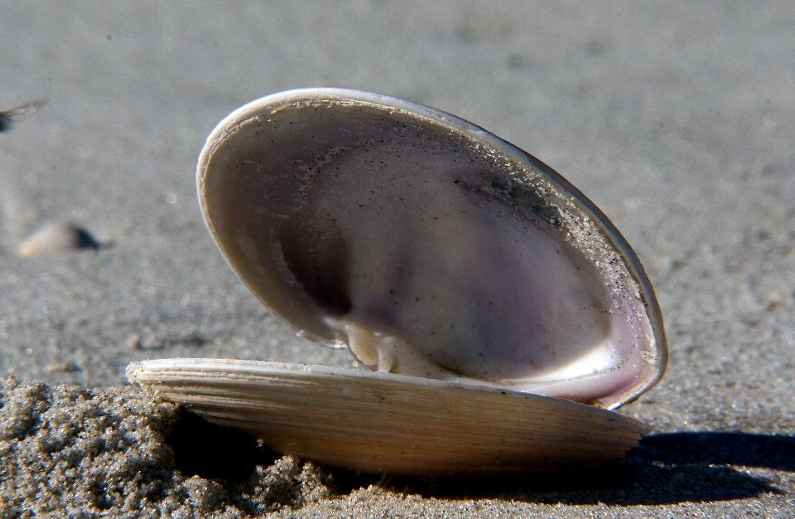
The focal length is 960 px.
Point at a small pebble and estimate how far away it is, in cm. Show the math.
Location: (57, 240)
Edges: (20, 245), (91, 235)
Size in pixels = √((91 - 20)² + (245 - 235)²) = 72 px
Actual size ≈ 1.3 cm
Depth = focal length · actual size / size in pixels = 960 · 1.3 / 72 = 17.3 cm
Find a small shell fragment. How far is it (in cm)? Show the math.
Location: (392, 417)
Edges: (131, 380), (632, 446)
Size in pixels = √((632 - 131)² + (446 - 380)²) = 505 px
Actual size ≈ 5.5 cm
Depth = focal length · actual size / size in pixels = 960 · 5.5 / 505 = 10.5 cm
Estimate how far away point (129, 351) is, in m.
0.141
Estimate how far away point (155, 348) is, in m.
0.143
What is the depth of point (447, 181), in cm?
11.8
